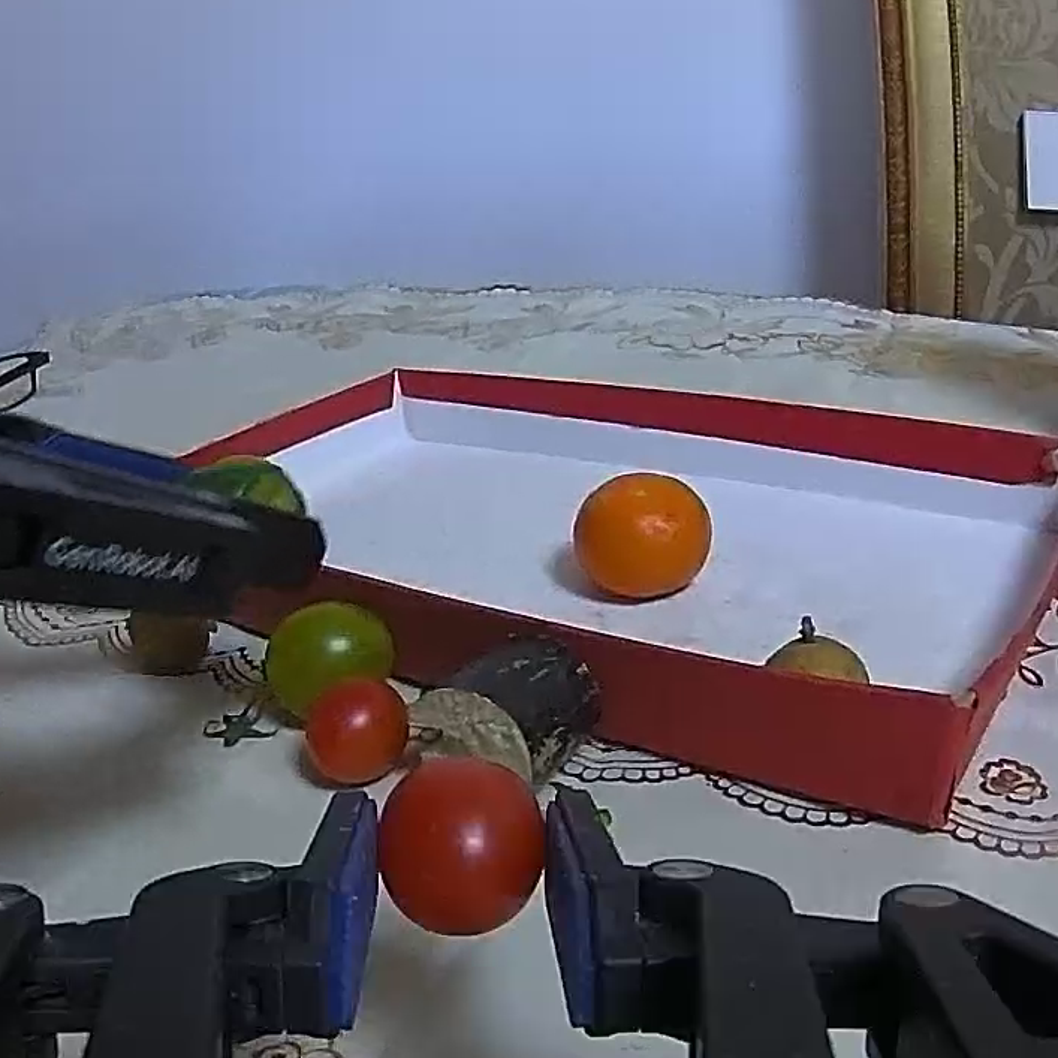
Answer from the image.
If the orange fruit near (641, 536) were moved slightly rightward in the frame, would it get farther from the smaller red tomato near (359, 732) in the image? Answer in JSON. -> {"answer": "yes"}
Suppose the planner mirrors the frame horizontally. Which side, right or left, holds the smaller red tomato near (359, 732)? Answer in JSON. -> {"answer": "right"}
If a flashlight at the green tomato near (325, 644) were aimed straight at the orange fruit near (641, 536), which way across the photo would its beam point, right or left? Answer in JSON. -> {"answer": "right"}
